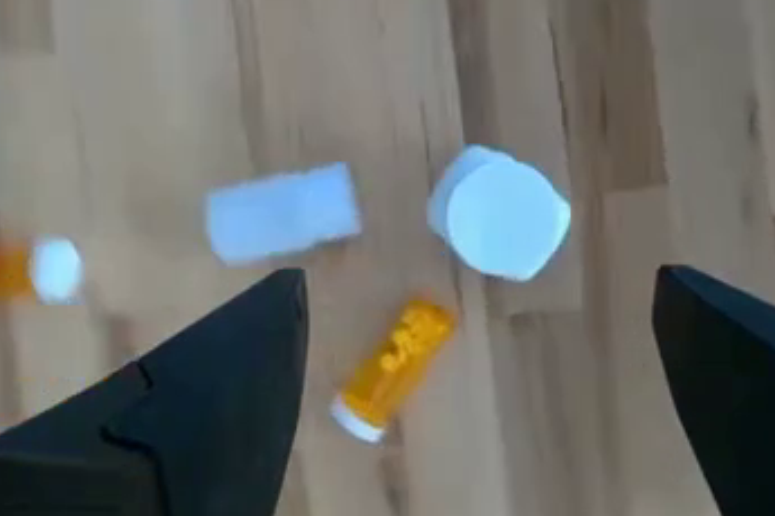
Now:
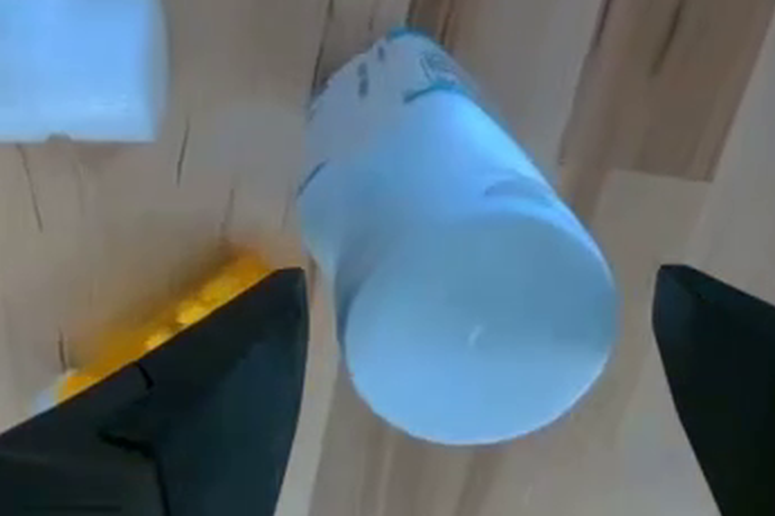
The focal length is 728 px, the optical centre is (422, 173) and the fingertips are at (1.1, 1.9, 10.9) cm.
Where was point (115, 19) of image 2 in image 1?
[330, 182]
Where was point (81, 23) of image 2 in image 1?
[318, 185]
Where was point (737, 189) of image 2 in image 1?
[686, 183]
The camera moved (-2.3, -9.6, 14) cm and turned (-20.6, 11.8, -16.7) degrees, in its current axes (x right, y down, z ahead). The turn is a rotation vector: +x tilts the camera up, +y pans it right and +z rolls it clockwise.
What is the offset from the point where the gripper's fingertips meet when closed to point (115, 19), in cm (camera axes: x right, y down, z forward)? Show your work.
In image 1: (330, 182)
Lens distortion: small
With the camera's turn undone = (330, 182) rotated by (20.6, -11.8, 16.7) degrees = (202, -149)
Disparity in y = -149 − 19 = -168 px
Pixels from centre = -149 − 173 = -322 px
Depth = (focal length × move down − pixels from centre × move ahead) ÷ disparity = (728 × (-9.6) − (-322) × 14) ÷ (-168) = (-6988.8 − (-4508)) ÷ (-168) = -2480.8 ÷ (-168) = 14.8 cm
Right of the camera = (x − centre x) × depth ÷ focal length = (115 − 422) × 14.8 ÷ 728 = -6.2 cm
Down from the camera = (y − centre y) × depth ÷ focal length = (19 − 173) × 14.8 ÷ 728 = -3.1 cm
From the fingertips = (right, down, depth) − fingertips = (-6.2, -3.1, 14.8) − (1.1, 1.9, 10.9) = (-7.3, -5.0, 3.9) cm
Would closing now pinch that exact spot? no
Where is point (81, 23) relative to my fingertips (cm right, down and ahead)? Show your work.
In image 1: (318, 185)
Lens distortion: small
With the camera's turn undone = (318, 185) rotated by (20.6, -11.8, 16.7) degrees = (188, -151)
Disparity in y = -151 − 23 = -174 px
Pixels from centre = -151 − 173 = -324 px
Depth = (focal length × move down − pixels from centre × move ahead) ÷ disparity = (728 × (-9.6) − (-324) × 14) ÷ (-174) = (-6988.8 − (-4536)) ÷ (-174) = -2452.8 ÷ (-174) = 14.1 cm
Right of the camera = (x − centre x) × depth ÷ focal length = (81 − 422) × 14.1 ÷ 728 = -6.6 cm
Down from the camera = (y − centre y) × depth ÷ focal length = (23 − 173) × 14.1 ÷ 728 = -2.9 cm
From the fingertips = (right, down, depth) − fingertips = (-6.6, -2.9, 14.1) − (1.1, 1.9, 10.9) = (-7.7, -4.8, 3.2) cm
Would closing now pinch that exact spot? no
